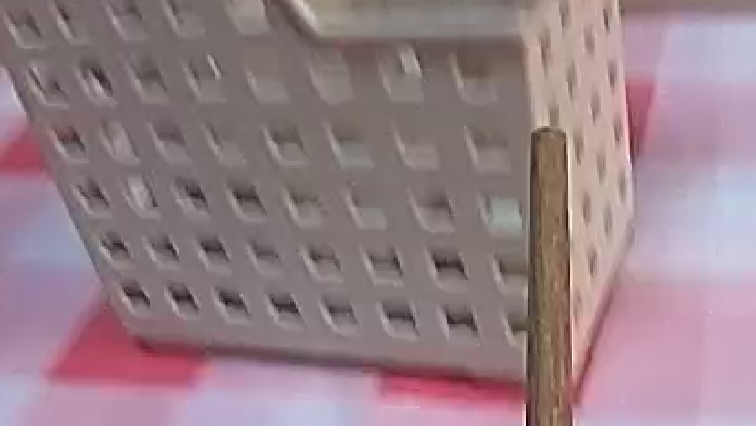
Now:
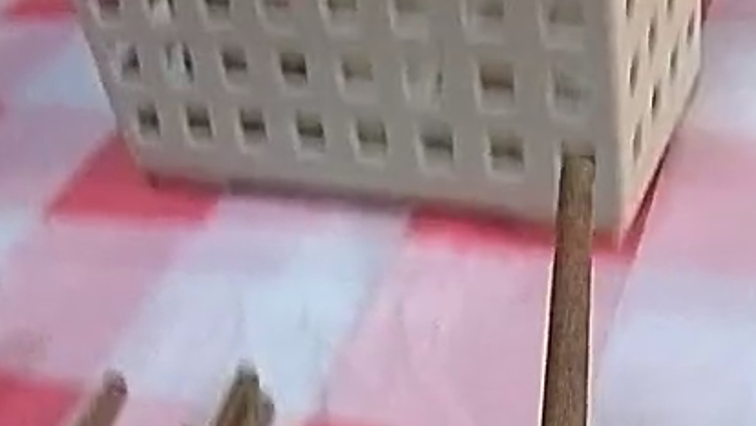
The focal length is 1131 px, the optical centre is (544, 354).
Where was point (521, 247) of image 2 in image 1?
[482, 401]
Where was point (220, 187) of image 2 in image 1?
[205, 352]
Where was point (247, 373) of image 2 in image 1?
out of view
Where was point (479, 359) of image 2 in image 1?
out of view
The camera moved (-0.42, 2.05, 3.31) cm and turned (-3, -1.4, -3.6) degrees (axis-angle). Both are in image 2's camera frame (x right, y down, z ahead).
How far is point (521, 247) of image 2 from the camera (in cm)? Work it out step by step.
In image 1: (482, 401)
Lens distortion: small
Corrected for the turn = (482, 401) rotated by (3, 1.4, 3.6) degrees = (509, 339)
Disparity in y = 339 - 247 = 92 px
Pixels from centre = 339 - 354 = -15 px
Depth = (focal length · move down - pixels from centre · move ahead) / disparity = (1131 · 2.05 - (-15) · 3.31) / 92 = (2318.55 - (-49.65)) / 92 = 2368.2 / 92 = 25.7 cm
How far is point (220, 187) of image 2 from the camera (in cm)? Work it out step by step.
In image 1: (205, 352)
Lens distortion: too large to triangulate
Depth ≈ 29.0 cm
